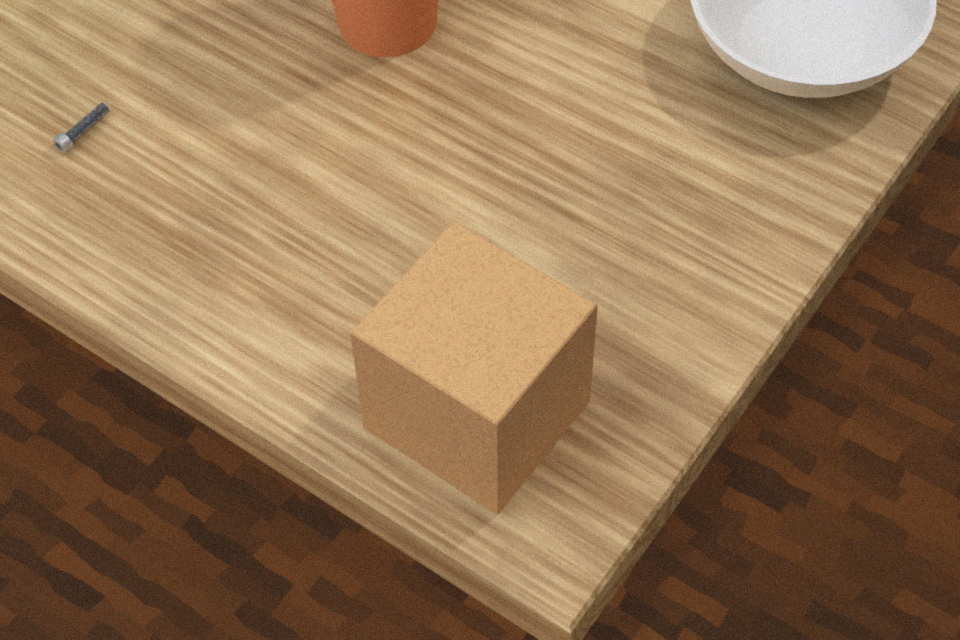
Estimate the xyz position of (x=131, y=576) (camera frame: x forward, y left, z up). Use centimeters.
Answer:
(148.4, 30.2, -22.2)

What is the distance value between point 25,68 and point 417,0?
202mm

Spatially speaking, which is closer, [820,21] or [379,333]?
[379,333]

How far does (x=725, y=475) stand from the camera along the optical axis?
5.026ft

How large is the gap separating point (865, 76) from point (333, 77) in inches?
10.17

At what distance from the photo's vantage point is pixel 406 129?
0.834 m

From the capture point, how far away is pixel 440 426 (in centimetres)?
68.9

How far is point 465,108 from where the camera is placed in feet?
2.760

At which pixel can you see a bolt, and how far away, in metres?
(79, 128), 0.828 metres

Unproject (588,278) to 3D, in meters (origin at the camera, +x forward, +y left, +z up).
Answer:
(0.784, -0.050, 0.019)

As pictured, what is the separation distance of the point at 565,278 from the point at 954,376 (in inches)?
35.36

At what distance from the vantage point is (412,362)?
2.198 feet

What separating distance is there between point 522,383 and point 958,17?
35.4 cm

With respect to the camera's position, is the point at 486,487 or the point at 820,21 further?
the point at 820,21

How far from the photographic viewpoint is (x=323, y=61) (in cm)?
85.9

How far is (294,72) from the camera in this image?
0.855m

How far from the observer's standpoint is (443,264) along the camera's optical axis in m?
0.696
